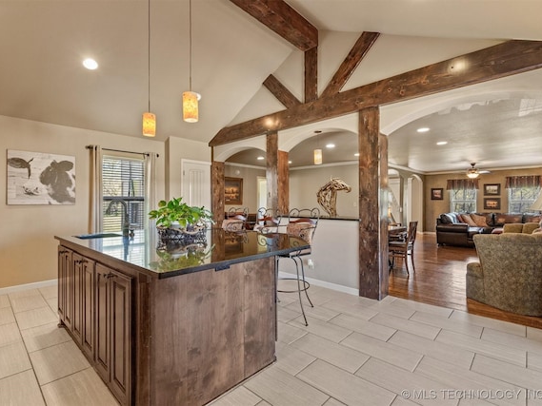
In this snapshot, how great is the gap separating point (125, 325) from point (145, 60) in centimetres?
348

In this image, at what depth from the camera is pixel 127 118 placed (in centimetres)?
450

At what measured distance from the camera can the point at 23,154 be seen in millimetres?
3921

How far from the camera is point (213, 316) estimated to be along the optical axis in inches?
67.2

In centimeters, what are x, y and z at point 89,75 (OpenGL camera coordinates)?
(-242, 169, -365)

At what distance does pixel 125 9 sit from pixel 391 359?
4.33 metres

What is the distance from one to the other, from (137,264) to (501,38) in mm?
3569

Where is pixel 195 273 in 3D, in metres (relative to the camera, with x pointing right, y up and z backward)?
(-0.44, -0.41, -1.62)

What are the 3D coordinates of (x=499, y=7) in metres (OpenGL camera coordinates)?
(1.67, 1.44, -2.02)

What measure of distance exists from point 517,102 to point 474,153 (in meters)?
4.10

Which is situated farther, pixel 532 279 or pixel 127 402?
pixel 532 279

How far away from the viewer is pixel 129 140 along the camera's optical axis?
16.2ft

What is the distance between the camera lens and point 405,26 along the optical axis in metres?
2.77

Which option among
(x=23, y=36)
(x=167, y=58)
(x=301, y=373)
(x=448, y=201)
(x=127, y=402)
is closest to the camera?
(x=127, y=402)

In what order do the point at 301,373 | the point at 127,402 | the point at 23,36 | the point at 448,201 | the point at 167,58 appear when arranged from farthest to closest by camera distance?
the point at 448,201, the point at 167,58, the point at 23,36, the point at 301,373, the point at 127,402

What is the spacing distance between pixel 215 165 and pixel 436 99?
4.15m

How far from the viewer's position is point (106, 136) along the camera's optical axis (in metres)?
4.68

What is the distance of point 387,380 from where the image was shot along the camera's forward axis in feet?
6.32

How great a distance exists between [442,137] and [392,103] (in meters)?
3.16

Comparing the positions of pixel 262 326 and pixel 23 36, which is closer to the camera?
pixel 262 326

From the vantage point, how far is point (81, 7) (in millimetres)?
2883

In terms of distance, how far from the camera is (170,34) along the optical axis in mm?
3460
